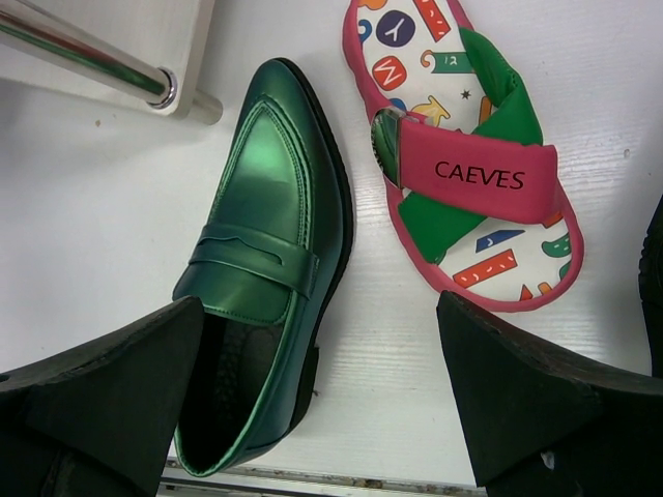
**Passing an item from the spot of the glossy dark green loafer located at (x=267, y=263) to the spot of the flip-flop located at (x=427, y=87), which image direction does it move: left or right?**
right

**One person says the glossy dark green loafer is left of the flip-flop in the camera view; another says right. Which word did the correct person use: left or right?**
left

